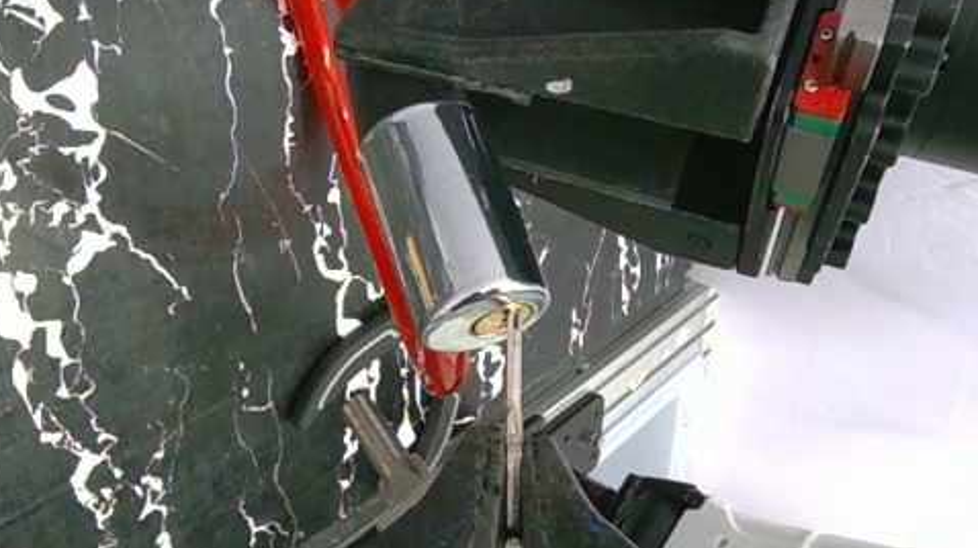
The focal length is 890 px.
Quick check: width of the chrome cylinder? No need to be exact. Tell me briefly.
Around 2cm across.

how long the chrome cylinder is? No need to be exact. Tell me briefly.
Approximately 4cm.

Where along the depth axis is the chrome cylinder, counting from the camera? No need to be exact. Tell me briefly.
Approximately 15cm.

